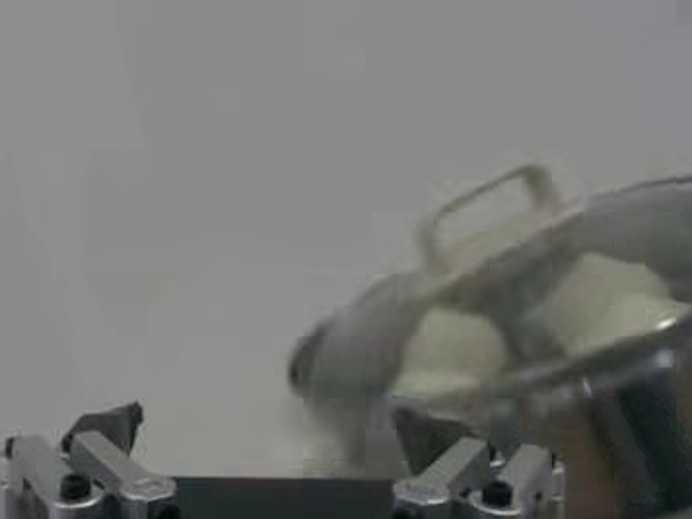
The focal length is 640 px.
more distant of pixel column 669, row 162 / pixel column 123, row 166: Pixel column 669, row 162.
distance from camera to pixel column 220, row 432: 68.0 cm.
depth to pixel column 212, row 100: 66.4 cm.
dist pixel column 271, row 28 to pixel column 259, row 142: 12.3 cm.
